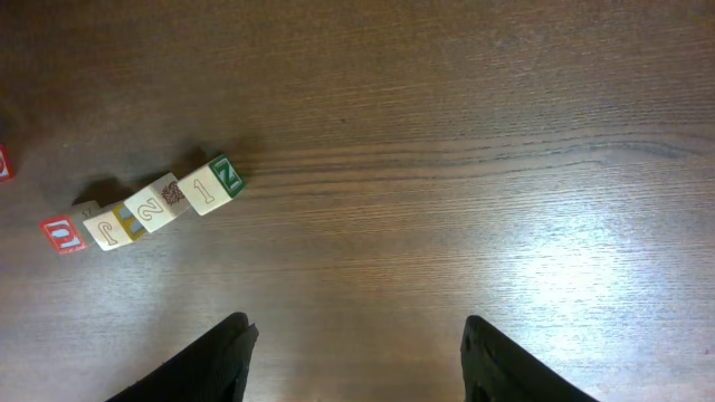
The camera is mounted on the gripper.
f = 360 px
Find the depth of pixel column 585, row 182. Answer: Approximately 25.9 cm
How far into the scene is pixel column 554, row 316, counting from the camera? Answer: Approximately 30.6 cm
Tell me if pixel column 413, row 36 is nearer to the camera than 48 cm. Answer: Yes
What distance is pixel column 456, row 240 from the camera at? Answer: Approximately 28.8 cm
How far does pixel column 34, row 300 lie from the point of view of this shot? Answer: Approximately 36.0 cm
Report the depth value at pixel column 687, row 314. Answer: Approximately 29.3 cm
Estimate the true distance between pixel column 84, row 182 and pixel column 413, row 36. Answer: Approximately 28.8 cm
